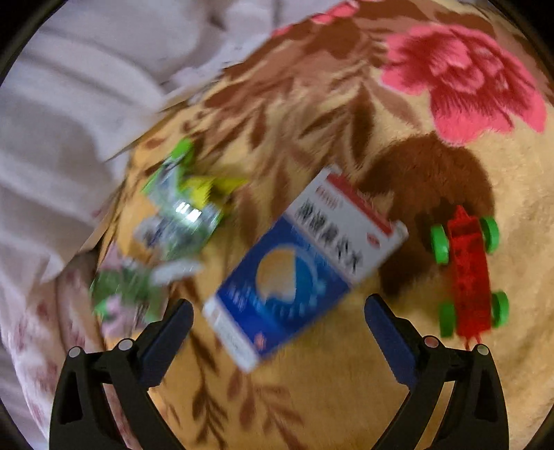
How far into the scene is the spot at pixel (x=233, y=128), counting from the camera in cm? Answer: around 19.6 cm
How far into the scene is the yellow leaf-patterned blanket located at (x=311, y=398), counting from the camera in cm? Answer: around 11.0 cm
How far into the scene is the spot at pixel (x=287, y=230), counting from the camera in cm? Answer: around 10.4 cm
How far into the scene is the spot at pixel (x=295, y=91), counting from the camera in cm? Answer: around 16.2 cm
